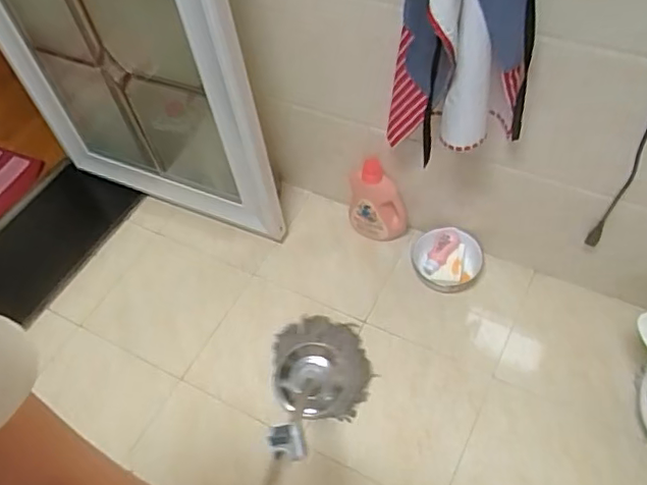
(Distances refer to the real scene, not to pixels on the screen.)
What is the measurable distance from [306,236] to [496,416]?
0.664 meters

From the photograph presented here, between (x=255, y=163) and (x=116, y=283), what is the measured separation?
51.4 centimetres

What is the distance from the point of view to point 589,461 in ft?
3.748

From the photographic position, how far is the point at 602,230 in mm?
1220

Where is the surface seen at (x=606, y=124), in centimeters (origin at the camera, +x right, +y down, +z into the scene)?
(50.3, -20.9, 103.4)

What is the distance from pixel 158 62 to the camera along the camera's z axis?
5.564 ft

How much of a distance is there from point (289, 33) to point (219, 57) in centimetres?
16.8

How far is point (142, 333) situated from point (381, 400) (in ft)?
2.005

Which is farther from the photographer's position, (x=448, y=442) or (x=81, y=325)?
(x=81, y=325)

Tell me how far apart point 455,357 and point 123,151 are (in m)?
1.125

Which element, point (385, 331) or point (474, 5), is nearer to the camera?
point (474, 5)

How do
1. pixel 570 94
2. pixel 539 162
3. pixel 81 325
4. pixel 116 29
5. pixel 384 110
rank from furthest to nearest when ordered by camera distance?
pixel 116 29 → pixel 81 325 → pixel 384 110 → pixel 539 162 → pixel 570 94

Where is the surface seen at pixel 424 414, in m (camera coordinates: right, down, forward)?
(0.214, 0.364, 1.240)

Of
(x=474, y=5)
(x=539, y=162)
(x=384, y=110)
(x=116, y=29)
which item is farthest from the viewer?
(x=116, y=29)

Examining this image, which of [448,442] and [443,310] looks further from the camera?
[443,310]

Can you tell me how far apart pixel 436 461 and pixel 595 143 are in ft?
2.243

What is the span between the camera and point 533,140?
1.148 metres

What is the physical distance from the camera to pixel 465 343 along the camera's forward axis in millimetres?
1325

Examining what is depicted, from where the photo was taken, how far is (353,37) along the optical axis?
3.883ft

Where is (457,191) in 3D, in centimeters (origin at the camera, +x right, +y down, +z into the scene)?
(31.2, -11.9, 135.5)

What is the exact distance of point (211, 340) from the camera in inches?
55.41

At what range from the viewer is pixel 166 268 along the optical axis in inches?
61.11

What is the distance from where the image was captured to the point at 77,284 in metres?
1.572
